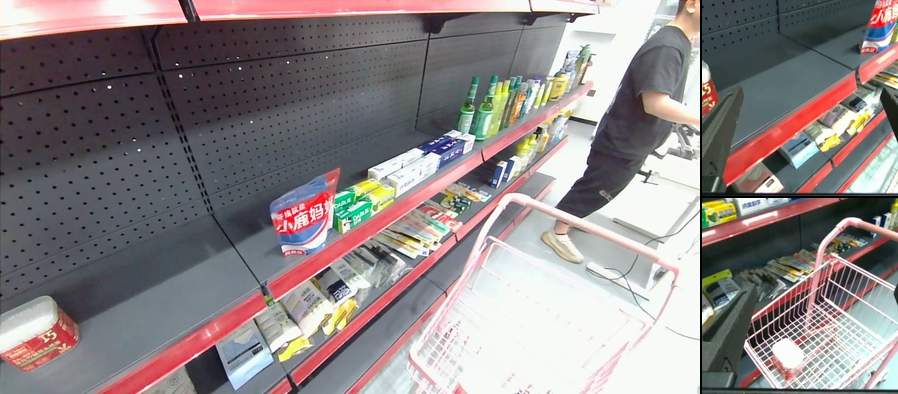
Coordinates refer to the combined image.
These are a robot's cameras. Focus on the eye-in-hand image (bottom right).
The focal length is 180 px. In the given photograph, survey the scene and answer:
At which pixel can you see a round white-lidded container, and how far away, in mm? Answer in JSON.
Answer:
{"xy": [787, 356], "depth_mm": 508}

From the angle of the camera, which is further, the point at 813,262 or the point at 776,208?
the point at 813,262

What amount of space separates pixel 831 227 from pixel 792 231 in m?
0.36

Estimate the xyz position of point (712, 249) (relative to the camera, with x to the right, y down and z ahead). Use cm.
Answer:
(-43.1, -23.0, 90.7)

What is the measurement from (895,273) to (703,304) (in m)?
1.73

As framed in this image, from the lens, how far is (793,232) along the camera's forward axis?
3.792 feet

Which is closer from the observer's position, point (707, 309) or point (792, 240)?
point (707, 309)

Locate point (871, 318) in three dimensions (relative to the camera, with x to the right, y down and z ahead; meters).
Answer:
(0.595, 0.185, 1.449)

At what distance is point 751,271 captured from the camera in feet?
3.46

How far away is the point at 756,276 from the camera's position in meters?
1.00

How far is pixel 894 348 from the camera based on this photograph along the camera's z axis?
50.4 cm

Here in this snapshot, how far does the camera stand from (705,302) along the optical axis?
0.84m

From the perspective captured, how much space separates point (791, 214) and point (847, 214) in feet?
2.76

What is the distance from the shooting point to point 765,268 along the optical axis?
3.595 ft

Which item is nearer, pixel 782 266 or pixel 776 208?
pixel 776 208

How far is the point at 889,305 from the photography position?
1.53 m

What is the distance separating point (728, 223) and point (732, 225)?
0.01m

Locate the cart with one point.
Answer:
[894, 238]

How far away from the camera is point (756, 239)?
1.02m
